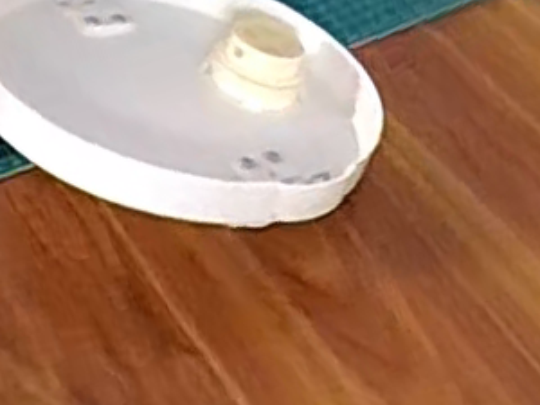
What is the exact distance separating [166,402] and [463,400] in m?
0.130

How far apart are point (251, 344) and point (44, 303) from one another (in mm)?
97

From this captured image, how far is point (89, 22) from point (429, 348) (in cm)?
25.0

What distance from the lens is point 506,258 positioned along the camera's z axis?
1.776 ft

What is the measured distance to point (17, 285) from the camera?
0.518 m

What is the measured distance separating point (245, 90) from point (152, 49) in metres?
0.054

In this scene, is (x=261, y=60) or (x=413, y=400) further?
(x=261, y=60)

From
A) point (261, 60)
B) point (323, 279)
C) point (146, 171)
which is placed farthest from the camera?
point (261, 60)

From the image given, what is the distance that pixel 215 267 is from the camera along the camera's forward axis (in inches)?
21.10

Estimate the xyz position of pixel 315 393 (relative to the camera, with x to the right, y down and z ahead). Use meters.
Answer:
(0.020, 0.083, 0.482)

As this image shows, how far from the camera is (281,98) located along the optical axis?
0.587 meters

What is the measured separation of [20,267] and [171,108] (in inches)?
4.05

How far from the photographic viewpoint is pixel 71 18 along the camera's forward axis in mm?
591

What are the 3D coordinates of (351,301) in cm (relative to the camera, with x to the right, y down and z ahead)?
(3.8, 4.6, 51.5)

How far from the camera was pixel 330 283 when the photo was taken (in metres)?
0.520

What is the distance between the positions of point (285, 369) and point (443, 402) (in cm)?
7.1

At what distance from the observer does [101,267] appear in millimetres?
528

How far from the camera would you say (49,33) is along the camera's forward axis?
1.895 ft

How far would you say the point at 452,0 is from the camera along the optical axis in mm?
681

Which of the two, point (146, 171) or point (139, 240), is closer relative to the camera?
point (146, 171)

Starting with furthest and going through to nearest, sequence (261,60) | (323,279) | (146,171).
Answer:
1. (261,60)
2. (323,279)
3. (146,171)

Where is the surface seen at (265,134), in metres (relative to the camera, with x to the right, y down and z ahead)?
(-0.002, -0.033, 0.539)

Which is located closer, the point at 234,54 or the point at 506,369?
the point at 506,369
